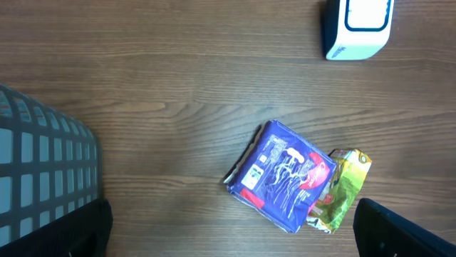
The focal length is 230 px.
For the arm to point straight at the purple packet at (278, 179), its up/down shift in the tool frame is 14 cm down.
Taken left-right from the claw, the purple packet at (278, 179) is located 7 cm right.
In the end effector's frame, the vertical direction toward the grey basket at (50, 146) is down.
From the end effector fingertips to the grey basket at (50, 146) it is 23 cm.
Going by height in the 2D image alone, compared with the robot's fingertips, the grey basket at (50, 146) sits higher.
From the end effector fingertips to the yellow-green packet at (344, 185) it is 32 cm.
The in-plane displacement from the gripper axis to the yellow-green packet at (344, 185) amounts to 18 cm right and 16 cm down.
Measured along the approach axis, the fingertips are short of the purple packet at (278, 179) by 20 cm.
